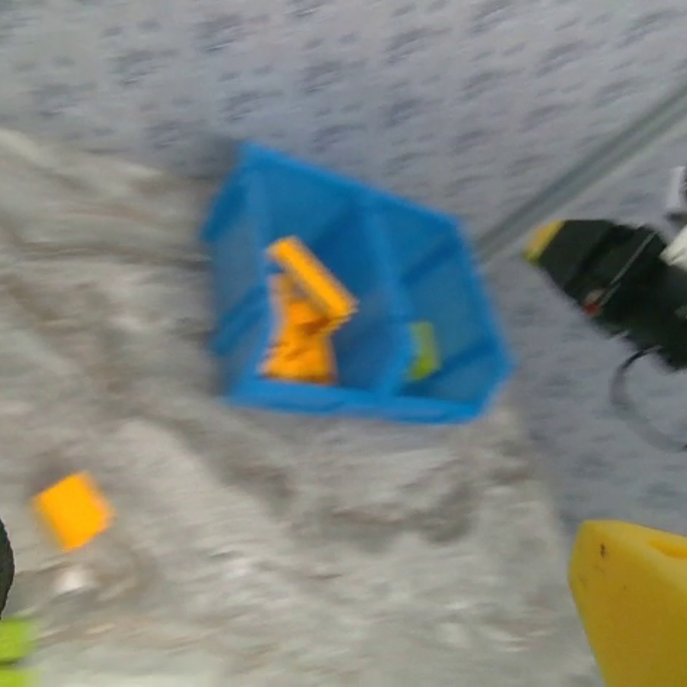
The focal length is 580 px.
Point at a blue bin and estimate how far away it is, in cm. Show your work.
Location: (274, 198)
Edge pixels: (348, 415), (366, 187)
Size in pixels = √((366 − 348)² + (415 − 187)²) = 229 px
Real size ≈ 24.6 cm
Depth = focal length × real size / size in pixels = 580 × 24.6 / 229 = 62.3 cm
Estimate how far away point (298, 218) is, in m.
0.634
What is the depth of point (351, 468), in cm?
57.4
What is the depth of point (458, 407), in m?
0.622
